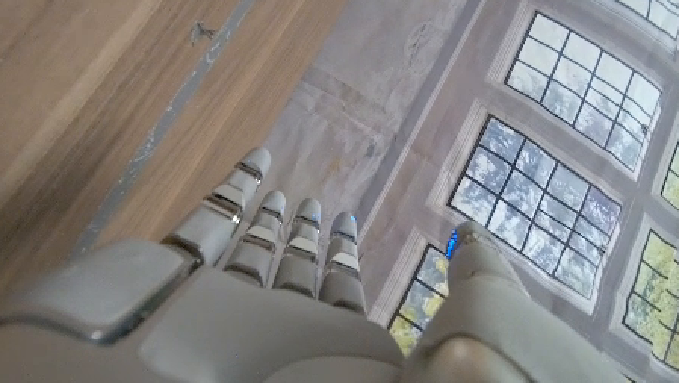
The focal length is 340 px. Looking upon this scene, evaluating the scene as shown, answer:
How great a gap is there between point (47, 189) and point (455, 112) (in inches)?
22.03

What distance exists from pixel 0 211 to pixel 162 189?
0.14 m

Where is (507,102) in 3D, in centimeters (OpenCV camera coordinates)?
(28.6, -14.0, 60.9)

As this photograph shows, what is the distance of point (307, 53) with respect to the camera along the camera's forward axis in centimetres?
53.7

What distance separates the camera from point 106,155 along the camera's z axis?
20.4cm

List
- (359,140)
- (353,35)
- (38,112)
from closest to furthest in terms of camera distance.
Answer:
(38,112), (359,140), (353,35)

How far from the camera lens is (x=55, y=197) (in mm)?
179

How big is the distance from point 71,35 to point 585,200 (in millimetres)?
704

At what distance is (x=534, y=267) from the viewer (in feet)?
1.82

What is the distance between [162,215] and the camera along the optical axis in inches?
12.38

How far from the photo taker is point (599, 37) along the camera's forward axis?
68.3cm

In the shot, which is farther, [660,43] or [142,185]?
[660,43]

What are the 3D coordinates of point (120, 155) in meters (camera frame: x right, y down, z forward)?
(-0.147, -0.022, 0.217)

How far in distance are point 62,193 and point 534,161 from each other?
0.64 metres

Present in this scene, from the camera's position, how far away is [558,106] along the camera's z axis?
624mm

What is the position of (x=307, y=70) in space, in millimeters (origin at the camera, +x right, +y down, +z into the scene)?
(-57, -191, 586)

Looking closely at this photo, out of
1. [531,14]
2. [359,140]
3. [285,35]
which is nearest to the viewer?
[285,35]

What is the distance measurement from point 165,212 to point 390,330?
13.60 inches

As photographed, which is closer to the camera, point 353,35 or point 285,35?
point 285,35

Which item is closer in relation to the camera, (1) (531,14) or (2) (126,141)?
(2) (126,141)

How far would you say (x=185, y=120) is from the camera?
276 mm

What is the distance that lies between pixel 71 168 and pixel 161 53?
8.4cm

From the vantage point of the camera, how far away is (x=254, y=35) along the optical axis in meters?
0.33
